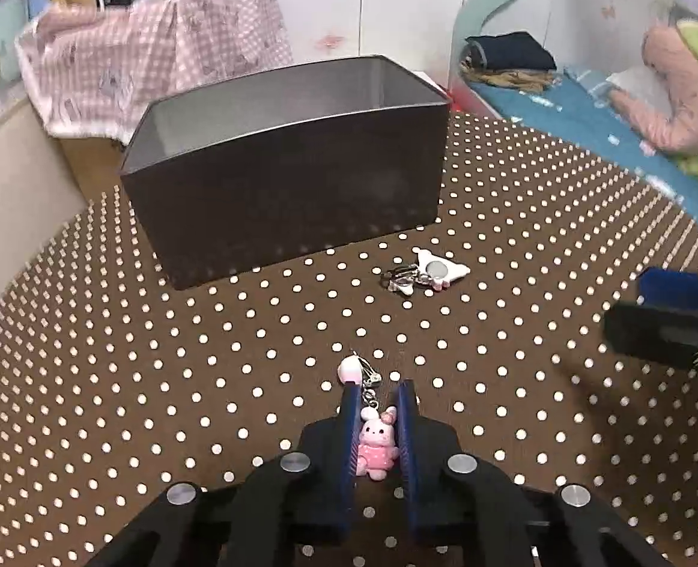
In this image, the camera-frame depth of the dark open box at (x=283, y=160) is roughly 13.9 centimeters.
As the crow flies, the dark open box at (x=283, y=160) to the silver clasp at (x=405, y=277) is 7.2 centimeters.
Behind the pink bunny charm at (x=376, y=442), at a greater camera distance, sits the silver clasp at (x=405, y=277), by 5.1 centimeters.
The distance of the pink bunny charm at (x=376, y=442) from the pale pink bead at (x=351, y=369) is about 3.0 centimeters.
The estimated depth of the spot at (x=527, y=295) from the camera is 15.7 centimeters.
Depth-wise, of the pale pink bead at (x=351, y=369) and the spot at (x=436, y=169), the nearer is the pale pink bead at (x=351, y=369).
